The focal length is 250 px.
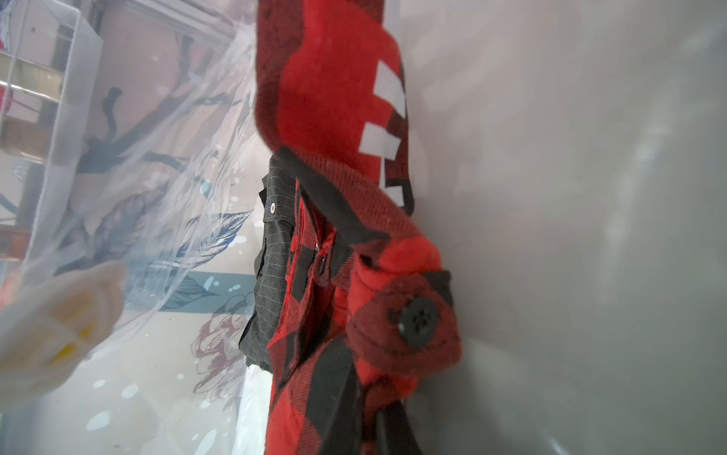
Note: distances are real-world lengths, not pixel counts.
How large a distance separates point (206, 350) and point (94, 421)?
20.2cm

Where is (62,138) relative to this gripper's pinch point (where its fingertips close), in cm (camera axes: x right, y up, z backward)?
(-44.1, 16.9, -27.7)

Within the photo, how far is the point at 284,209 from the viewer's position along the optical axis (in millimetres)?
301

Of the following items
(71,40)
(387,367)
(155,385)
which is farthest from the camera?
(155,385)

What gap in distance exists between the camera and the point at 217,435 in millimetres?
583

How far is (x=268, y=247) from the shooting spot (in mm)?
314

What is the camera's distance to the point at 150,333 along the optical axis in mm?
507

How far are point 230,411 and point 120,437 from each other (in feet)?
0.629

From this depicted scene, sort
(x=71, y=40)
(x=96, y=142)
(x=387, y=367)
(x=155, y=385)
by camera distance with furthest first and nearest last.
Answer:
1. (x=155, y=385)
2. (x=96, y=142)
3. (x=71, y=40)
4. (x=387, y=367)

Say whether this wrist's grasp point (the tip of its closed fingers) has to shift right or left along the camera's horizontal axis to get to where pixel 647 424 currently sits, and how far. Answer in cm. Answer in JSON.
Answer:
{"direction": "right", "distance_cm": 5.8}

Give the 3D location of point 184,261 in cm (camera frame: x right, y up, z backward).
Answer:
(-36.6, -6.9, -52.4)

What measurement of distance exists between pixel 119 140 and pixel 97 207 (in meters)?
0.119

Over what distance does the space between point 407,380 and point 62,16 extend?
2.011 ft

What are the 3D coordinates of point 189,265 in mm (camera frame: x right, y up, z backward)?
(-358, -77, -528)

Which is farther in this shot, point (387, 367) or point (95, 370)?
point (95, 370)

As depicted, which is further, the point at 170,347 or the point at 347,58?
the point at 170,347

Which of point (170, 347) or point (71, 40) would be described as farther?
point (170, 347)

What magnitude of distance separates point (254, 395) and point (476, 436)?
411 millimetres

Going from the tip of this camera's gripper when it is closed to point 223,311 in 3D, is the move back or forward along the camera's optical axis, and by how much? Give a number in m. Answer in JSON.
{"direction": "forward", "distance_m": 0.469}

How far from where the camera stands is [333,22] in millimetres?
67

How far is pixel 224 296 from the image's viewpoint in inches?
22.15

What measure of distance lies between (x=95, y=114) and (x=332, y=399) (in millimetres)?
635

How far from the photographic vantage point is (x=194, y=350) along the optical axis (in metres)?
0.545

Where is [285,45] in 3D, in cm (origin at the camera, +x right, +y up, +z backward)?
(-2.0, 4.3, -6.6)

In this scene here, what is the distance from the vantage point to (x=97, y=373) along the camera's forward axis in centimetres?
47.5

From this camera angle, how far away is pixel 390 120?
3.35 inches

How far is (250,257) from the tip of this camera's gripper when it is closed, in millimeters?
549
